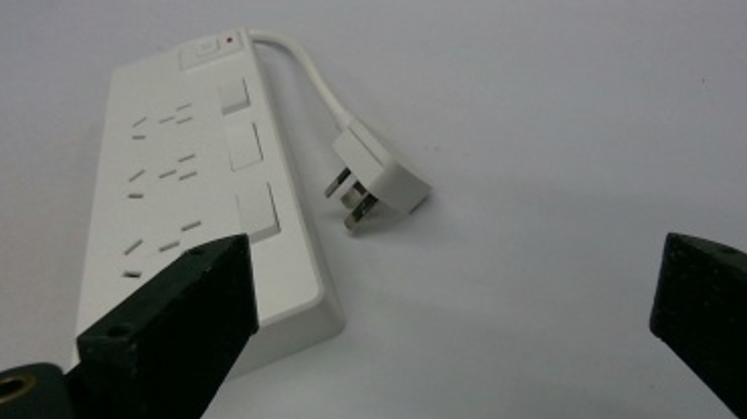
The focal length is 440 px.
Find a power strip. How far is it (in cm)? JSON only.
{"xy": [197, 175], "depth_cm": 19.0}
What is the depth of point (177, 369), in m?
0.067
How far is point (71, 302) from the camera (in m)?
0.189
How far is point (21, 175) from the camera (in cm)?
25.2
